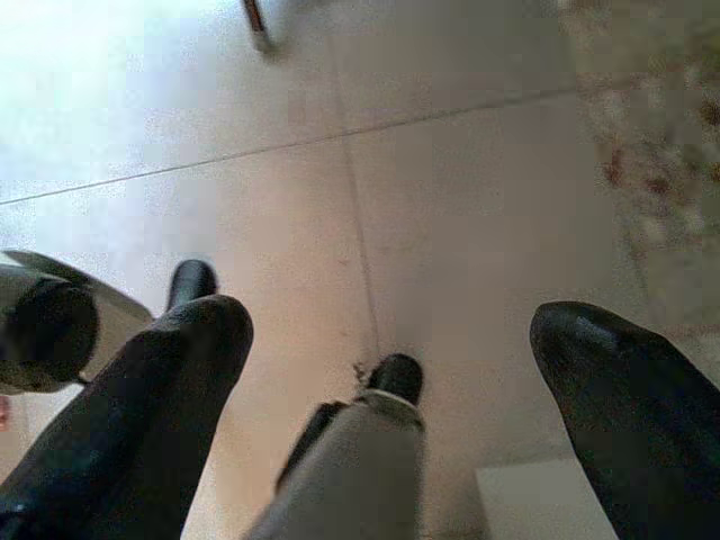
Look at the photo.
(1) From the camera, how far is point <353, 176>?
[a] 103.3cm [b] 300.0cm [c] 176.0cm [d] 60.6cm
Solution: d
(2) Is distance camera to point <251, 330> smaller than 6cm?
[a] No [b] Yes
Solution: a
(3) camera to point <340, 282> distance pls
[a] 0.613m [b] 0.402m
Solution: a
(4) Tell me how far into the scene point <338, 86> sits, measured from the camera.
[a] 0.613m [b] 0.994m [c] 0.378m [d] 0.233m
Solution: a
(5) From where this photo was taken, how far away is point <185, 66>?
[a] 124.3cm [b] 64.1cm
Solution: b
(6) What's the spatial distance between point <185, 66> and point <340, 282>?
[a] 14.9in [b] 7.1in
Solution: a
